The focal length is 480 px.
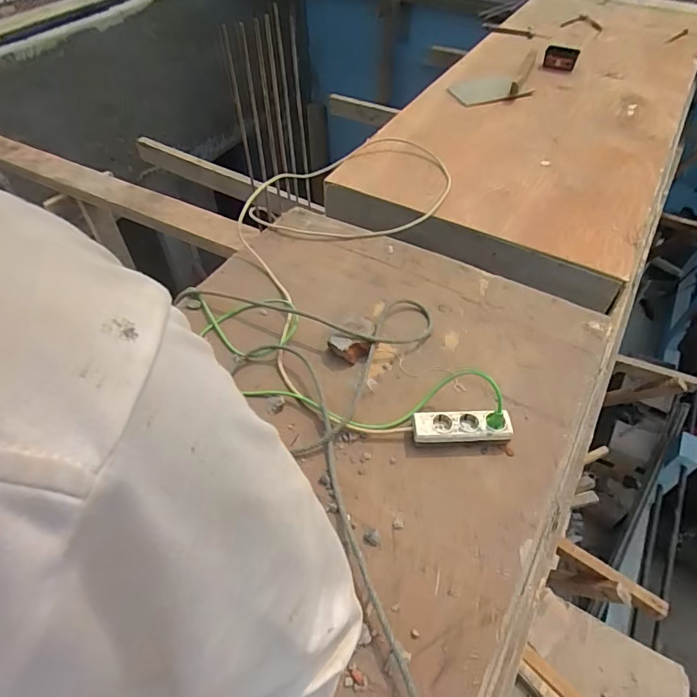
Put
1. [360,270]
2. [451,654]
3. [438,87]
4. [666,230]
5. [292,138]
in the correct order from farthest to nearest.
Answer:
[666,230] > [438,87] > [292,138] > [360,270] > [451,654]

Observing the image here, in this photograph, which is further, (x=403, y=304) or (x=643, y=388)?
(x=643, y=388)

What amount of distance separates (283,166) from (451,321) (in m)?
0.74

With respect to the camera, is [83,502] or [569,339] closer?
[83,502]

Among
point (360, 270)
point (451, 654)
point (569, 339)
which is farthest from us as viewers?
point (360, 270)

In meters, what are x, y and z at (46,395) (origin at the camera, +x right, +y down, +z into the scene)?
(-0.069, 0.011, 0.108)

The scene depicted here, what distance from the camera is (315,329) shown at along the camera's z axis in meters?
1.08

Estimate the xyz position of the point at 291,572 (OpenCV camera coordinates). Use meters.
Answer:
(-0.026, 0.102, 0.217)

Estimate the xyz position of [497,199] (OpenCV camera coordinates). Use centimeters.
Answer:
(44.8, -45.0, 144.0)

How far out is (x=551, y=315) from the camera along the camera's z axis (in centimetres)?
114.6

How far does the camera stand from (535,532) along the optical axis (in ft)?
2.70

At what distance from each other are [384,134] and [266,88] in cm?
46.9

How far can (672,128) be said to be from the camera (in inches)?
68.31

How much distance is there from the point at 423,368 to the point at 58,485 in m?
0.96

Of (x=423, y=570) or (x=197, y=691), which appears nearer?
(x=197, y=691)

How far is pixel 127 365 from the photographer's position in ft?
0.41

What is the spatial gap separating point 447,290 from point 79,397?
3.722 ft

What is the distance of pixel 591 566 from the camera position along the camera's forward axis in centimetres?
130.6

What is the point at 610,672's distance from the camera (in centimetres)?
190.9

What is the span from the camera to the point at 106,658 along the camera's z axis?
0.14m

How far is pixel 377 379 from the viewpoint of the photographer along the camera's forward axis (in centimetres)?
102.5

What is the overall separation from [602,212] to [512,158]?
1.171 feet

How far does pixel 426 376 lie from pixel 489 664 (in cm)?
52.2
